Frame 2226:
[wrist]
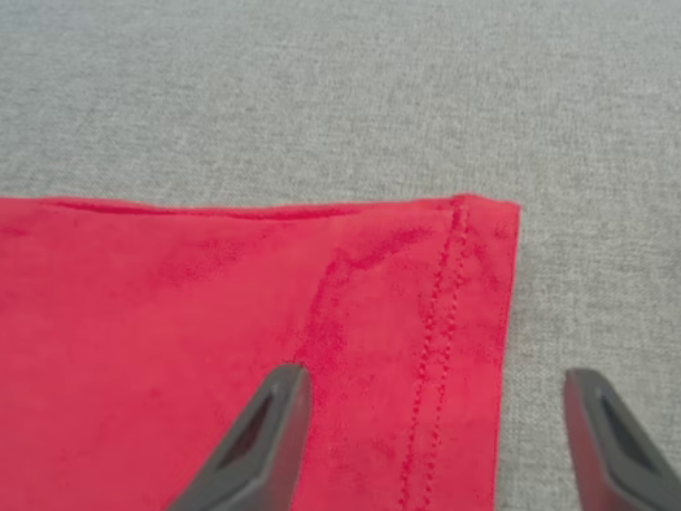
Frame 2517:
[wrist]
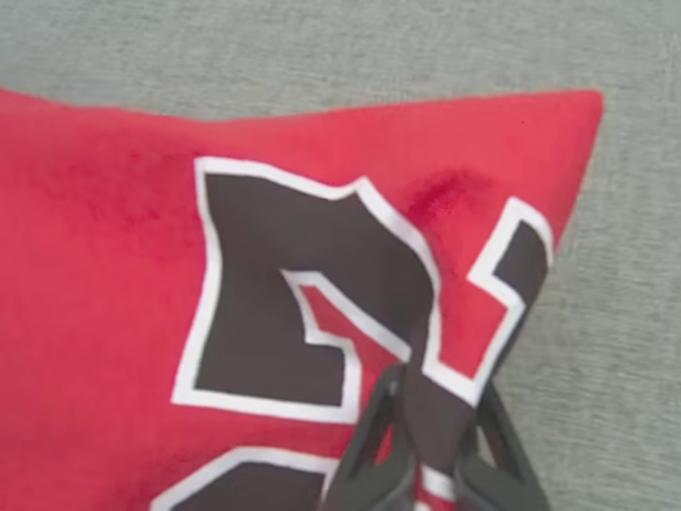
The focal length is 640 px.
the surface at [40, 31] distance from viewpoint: 23 cm
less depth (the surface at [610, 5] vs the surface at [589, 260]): The surface at [589, 260]
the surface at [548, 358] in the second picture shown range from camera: 14 cm
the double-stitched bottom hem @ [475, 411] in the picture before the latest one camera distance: 13 cm
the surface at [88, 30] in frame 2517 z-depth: 23 cm
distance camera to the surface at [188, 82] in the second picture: 21 cm
